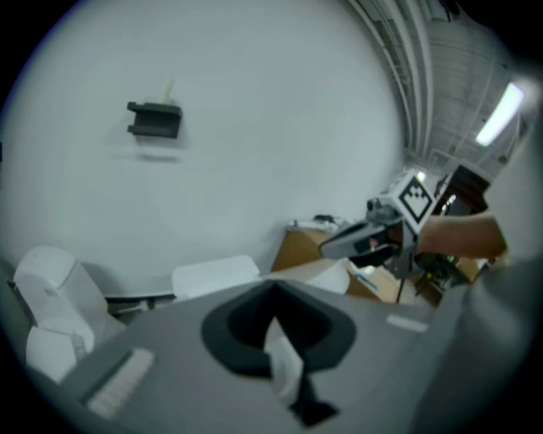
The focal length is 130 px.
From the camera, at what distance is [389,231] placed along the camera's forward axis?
0.465 feet

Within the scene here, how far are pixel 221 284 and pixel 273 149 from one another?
66.2 cm

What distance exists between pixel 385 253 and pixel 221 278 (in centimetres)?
57.9

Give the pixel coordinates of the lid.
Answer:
[286,367]

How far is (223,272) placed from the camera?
0.55 m

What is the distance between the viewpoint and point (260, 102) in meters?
0.43

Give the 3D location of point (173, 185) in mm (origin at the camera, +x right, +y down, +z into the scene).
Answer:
(-391, -128, 426)

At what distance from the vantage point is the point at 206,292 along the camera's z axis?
1.418 ft

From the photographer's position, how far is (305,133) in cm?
61.8

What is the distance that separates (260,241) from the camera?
0.86 metres

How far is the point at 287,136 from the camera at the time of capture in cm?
57.4

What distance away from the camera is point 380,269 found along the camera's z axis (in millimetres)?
694

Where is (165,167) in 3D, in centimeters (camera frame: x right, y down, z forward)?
(-39.7, -18.7, 37.9)

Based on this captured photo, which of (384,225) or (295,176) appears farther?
(295,176)

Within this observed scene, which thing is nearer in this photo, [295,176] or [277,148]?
[277,148]

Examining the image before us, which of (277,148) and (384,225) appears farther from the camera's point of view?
(277,148)

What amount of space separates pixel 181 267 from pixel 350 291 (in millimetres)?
827

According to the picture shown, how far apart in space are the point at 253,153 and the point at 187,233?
49.3cm
